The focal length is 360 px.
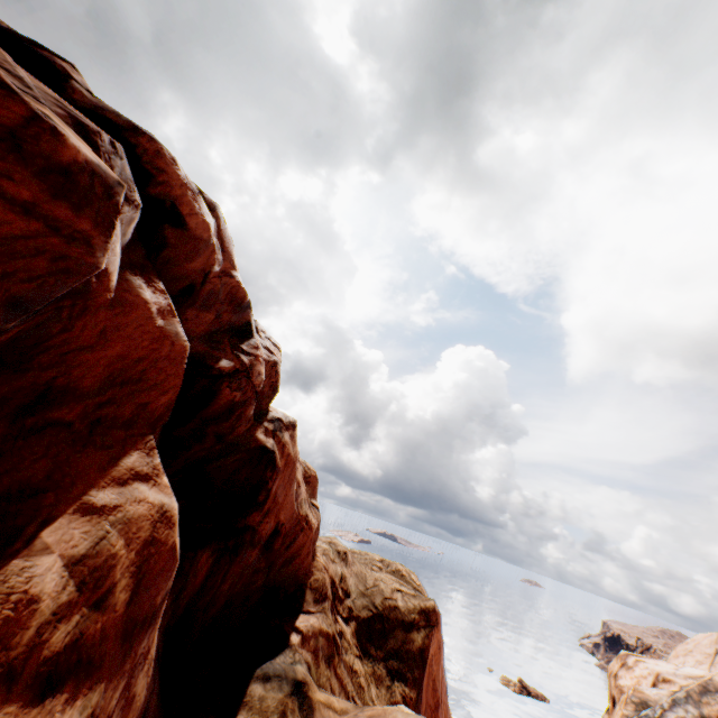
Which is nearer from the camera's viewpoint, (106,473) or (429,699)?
(106,473)

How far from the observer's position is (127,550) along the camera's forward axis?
4586 mm

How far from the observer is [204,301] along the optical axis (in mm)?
8586

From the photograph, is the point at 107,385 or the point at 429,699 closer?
the point at 107,385

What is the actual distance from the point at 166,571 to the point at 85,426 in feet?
7.86

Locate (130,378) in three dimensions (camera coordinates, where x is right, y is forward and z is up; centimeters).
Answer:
(-352, 554, -30)

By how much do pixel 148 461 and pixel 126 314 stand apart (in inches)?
94.4

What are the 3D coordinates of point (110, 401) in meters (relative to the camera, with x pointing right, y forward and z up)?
(-3.66, 5.29, -0.62)

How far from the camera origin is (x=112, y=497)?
479 cm

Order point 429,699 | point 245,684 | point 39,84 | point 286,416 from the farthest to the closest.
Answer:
point 429,699, point 286,416, point 245,684, point 39,84

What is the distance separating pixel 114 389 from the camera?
17.5 feet

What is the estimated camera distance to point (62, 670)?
11.4 ft

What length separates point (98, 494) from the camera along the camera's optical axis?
15.2ft

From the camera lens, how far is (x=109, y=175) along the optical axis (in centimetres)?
329

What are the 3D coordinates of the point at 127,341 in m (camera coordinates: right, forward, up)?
(-3.33, 5.16, 0.25)

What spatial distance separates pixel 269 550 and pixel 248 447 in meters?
4.35

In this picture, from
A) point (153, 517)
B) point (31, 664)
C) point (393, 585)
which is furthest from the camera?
point (393, 585)

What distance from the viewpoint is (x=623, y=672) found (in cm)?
3011

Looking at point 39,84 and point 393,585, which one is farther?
point 393,585

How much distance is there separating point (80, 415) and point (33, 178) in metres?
3.32

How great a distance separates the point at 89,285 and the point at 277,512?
9651 millimetres

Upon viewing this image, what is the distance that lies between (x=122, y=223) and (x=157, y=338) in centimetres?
172

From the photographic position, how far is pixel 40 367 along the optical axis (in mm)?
4246
